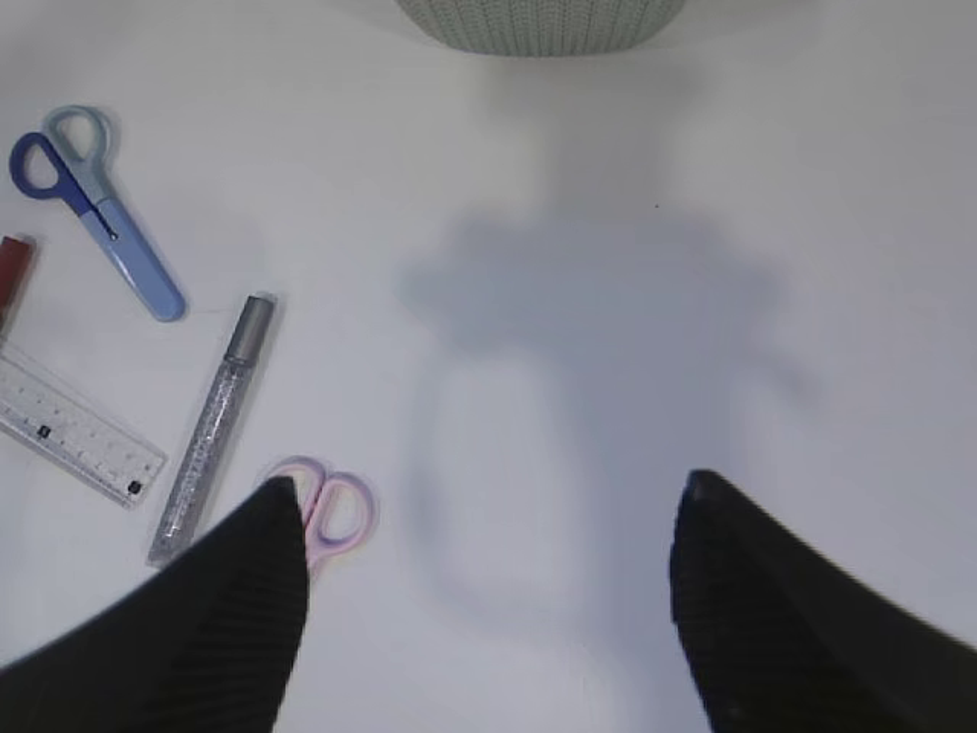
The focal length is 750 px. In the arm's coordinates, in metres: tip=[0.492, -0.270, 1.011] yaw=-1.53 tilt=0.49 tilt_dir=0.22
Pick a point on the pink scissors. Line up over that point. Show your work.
Pink scissors: pixel (321, 489)
Going straight down, the gripper lands at: (522, 419)
Gap right in the image ≈ -0.092 m
Gap up in the image ≈ -0.031 m
Image right, in the arm's axes = (cos(yaw), sin(yaw)) = (cos(-1.53), sin(-1.53)) = (0.041, -0.999)
Image up, in the arm's axes = (-sin(yaw), cos(yaw)) = (0.999, 0.041)
Move = gap right × image right + gap up × image up = -0.092 × (0.041, -0.999) + (-0.031) × (0.999, 0.041) = (-0.035, 0.091) m
New position = tip + move = (0.492, -0.270) + (-0.035, 0.091) = (0.457, -0.179) m
Distance to move = √((-0.035)² + 0.091²) = 0.097 m
Lined up already (within 0.02 m)? 0.097 ≥ 0.02, so no
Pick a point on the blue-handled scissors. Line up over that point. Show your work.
Blue-handled scissors: pixel (83, 187)
Going straight down, the gripper lands at: (522, 419)
Gap right in the image ≈ -0.214 m
Gap up in the image ≈ 0.114 m
Image right, in the arm's axes = (cos(yaw), sin(yaw)) = (cos(-1.53), sin(-1.53)) = (0.041, -0.999)
Image up, in the arm's axes = (-sin(yaw), cos(yaw)) = (0.999, 0.041)
Move = gap right × image right + gap up × image up = -0.214 × (0.041, -0.999) + 0.114 × (0.999, 0.041) = (0.105, 0.218) m
New position = tip + move = (0.492, -0.270) + (0.105, 0.218) = (0.597, -0.052) m
Distance to move = √(0.105² + 0.218²) = 0.242 m
Lined up already (within 0.02 m)? 0.242 ≥ 0.02, so no
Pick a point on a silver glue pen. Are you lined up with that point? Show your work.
Silver glue pen: pixel (222, 408)
Going straight down, the gripper lands at: (522, 419)
Gap right in the image ≈ -0.138 m
Gap up in the image ≈ 0.006 m
Image right, in the arm's axes = (cos(yaw), sin(yaw)) = (cos(-1.53), sin(-1.53)) = (0.041, -0.999)
Image up, in the arm's axes = (-sin(yaw), cos(yaw)) = (0.999, 0.041)
Move = gap right × image right + gap up × image up = -0.138 × (0.041, -0.999) + 0.006 × (0.999, 0.041) = (0.000, 0.138) m
New position = tip + move = (0.492, -0.270) + (0.000, 0.138) = (0.492, -0.132) m
Distance to move = √(0.000² + 0.138²) = 0.138 m
Lined up (within 0.02 m)? 0.138 ≥ 0.02, so no
